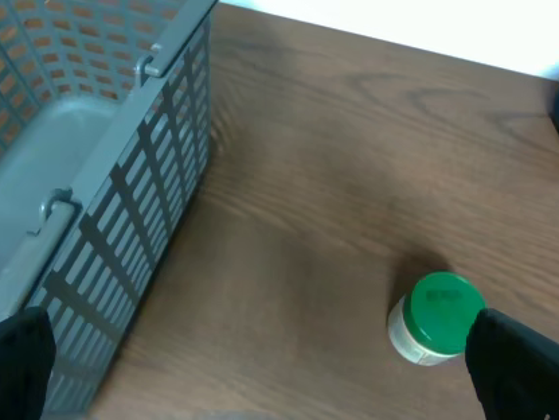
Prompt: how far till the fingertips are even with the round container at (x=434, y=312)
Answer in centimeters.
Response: 21.1

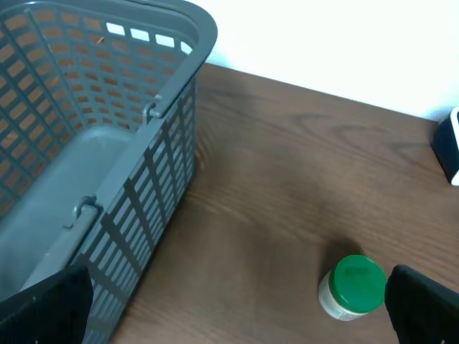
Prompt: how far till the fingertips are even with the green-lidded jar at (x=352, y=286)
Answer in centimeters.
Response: 20.4

